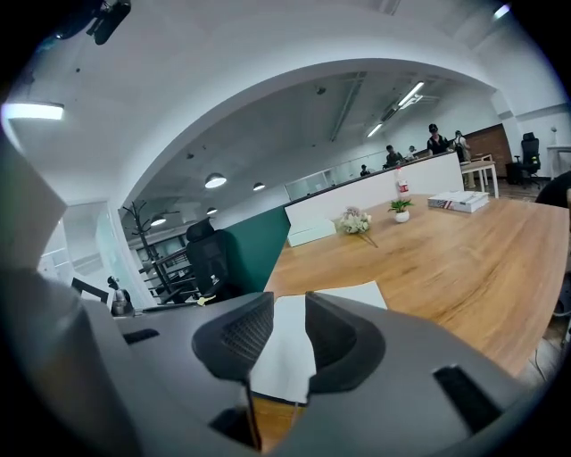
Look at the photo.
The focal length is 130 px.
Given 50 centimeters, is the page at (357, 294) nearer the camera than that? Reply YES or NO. YES.
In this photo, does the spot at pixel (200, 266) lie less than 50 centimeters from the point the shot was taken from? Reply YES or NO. NO.
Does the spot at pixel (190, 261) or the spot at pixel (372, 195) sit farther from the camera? The spot at pixel (190, 261).
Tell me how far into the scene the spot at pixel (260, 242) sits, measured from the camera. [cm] 110.2 centimeters.
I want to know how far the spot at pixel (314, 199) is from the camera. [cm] 92.9 centimeters.
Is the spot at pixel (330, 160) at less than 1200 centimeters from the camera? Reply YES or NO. YES.
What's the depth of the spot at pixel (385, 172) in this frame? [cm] 82.4 centimeters.
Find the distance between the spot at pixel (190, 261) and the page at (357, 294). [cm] 142.0 centimeters.
